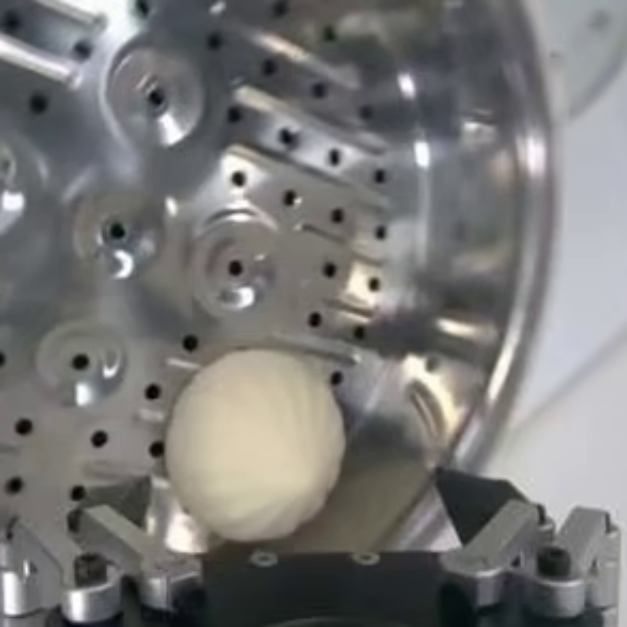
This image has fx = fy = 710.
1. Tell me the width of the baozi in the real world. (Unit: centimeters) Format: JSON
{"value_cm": 7}
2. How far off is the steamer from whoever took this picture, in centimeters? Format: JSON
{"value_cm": 28}
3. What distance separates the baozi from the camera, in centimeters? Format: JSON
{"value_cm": 27}
